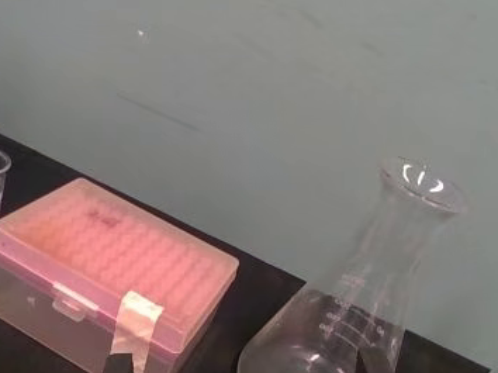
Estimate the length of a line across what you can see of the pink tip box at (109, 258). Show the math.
Real span: about 9.3 cm
Opposite edges: (55, 350), (139, 209)
Apparent span = sqrt((139 - 55)^2 + (350 - 209)^2) = 164 px
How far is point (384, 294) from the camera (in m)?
0.268
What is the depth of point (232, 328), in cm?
35.5
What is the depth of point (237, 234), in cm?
73.7
